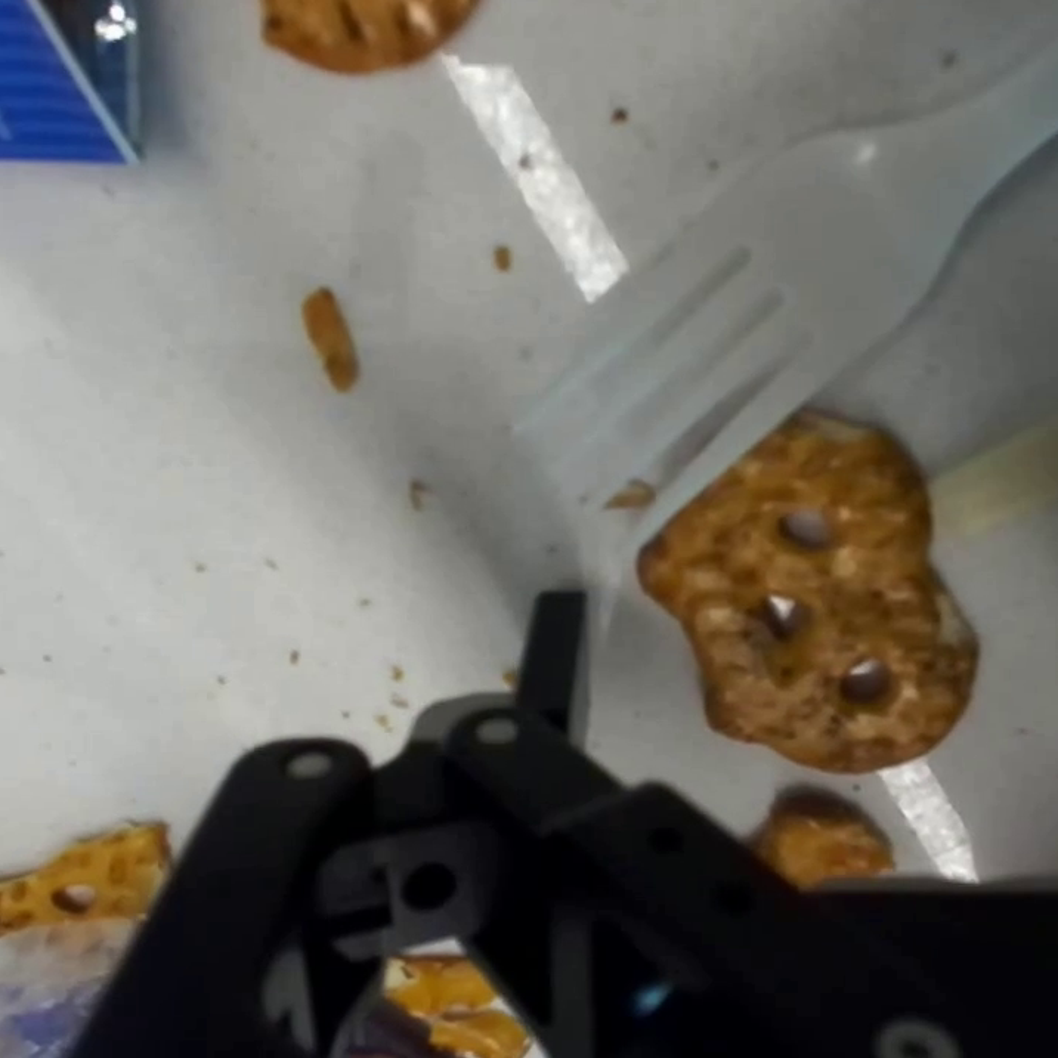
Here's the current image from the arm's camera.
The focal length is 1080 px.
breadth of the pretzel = 37mm
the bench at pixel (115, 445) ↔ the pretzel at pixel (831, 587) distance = 105mm
